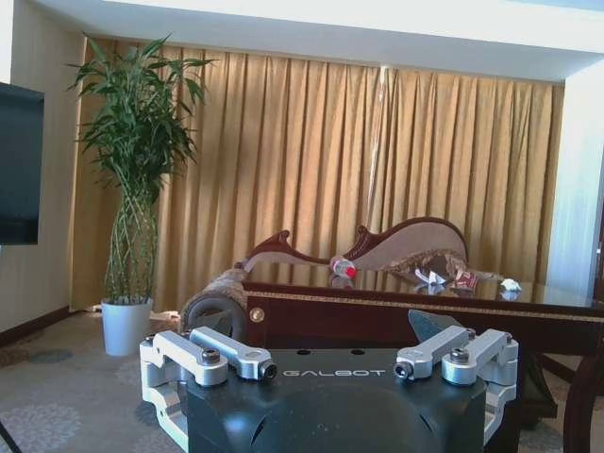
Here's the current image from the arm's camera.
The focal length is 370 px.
**Question:** Can you tell me which is farther away, the spot at (79, 346) or the bottle seen at (343, 268)? Answer in a sentence.
**Answer:** It's the spot at (79, 346).

**Question:** Please report the distance between the lens and the spot at (443, 146). (in metres) Tell me briefly.
**Answer:** Approximately 3.29 metres.

**Question:** Depth to the potted plant seen at (131, 188), please. (in metres) Tell me briefly.
**Answer:** Somewhere near 2.45 metres.

**Question:** Let me know the depth of the desk seen at (397, 311). (in metres) Tell me briefly.
**Answer:** About 1.11 metres from the camera.

**Question:** What depth does the camera see the spot at (321, 168) at? (in metres) Tell me briefly.
**Answer:** Estimated at 3.26 metres.

**Question:** The potted plant seen at (131, 188) from the bottle seen at (343, 268), distance? (in metres) Answer in a sentence.
**Answer:** It's about 1.76 metres.

**Question:** I'd like the distance from the camera to the spot at (437, 257). (in metres) Tell me briefly.
**Answer:** Somewhere near 2.48 metres.

**Question:** In terms of distance from the camera, by what margin does the spot at (345, 206) exceed the spot at (518, 51)? (in metres) Tell me briefly.
**Answer:** By about 0.70 metres.

